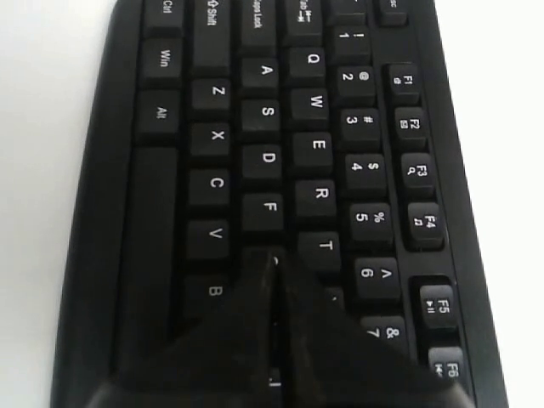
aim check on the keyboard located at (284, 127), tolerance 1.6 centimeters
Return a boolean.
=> false
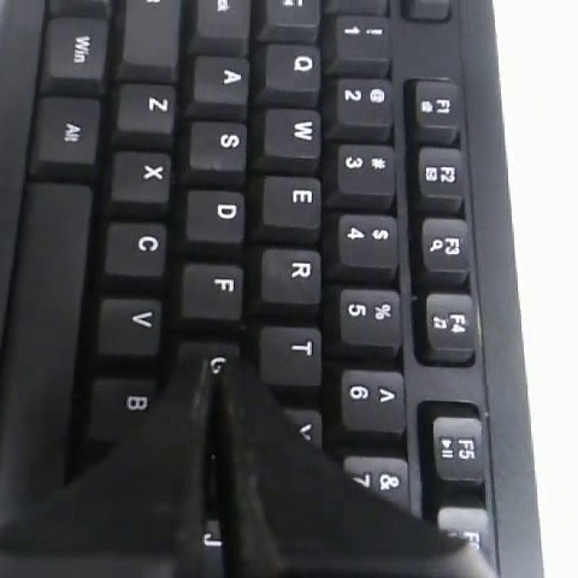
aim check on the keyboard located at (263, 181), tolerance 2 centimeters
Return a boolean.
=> false
